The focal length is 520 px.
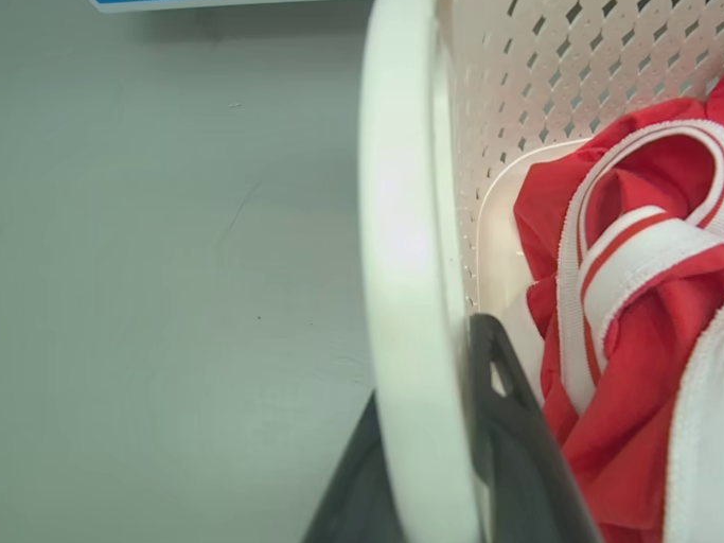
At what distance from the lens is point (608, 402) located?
0.396 feet

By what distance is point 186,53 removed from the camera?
27.2 cm

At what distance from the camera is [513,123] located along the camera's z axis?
0.187 metres

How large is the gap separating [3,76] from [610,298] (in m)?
0.295

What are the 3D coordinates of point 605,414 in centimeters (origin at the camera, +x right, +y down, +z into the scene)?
(6.2, 3.6, 12.0)

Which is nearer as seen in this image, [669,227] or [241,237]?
[669,227]

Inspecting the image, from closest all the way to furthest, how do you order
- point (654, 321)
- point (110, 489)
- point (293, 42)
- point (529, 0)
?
point (654, 321) < point (529, 0) < point (110, 489) < point (293, 42)

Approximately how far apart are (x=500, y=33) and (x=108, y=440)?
0.219m

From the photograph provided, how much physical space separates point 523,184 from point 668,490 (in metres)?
0.125

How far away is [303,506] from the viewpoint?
8.46 inches

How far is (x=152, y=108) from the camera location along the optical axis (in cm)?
26.6

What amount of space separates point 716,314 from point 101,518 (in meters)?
0.241

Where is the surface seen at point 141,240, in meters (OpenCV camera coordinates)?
(-0.097, -0.013, 0.250)

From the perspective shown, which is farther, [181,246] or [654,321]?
[181,246]

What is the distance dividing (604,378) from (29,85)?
0.951ft

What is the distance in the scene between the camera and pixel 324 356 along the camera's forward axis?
0.230 meters

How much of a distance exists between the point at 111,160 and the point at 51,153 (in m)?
0.029

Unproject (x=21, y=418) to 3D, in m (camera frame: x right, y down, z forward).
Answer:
(-0.143, 0.063, 0.235)

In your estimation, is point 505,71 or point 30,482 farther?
point 30,482

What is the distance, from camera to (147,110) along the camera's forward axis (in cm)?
26.6

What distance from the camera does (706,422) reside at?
10.3 centimetres

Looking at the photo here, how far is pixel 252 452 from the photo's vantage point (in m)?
0.223

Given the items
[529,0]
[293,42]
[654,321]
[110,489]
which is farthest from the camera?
[293,42]
